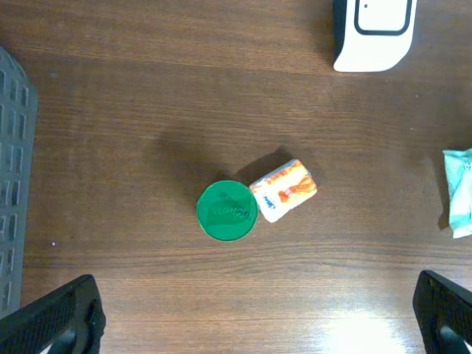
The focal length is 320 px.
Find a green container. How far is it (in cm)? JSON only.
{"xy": [226, 203], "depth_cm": 34.0}
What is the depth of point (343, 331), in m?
0.44
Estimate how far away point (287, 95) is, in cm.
44.1
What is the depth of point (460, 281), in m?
0.47
